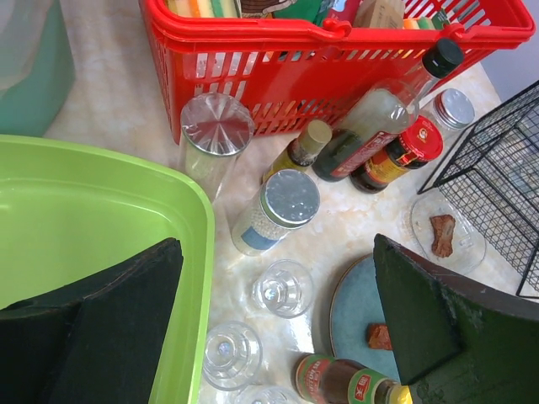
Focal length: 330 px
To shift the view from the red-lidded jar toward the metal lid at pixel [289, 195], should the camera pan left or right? left
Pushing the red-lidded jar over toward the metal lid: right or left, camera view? left
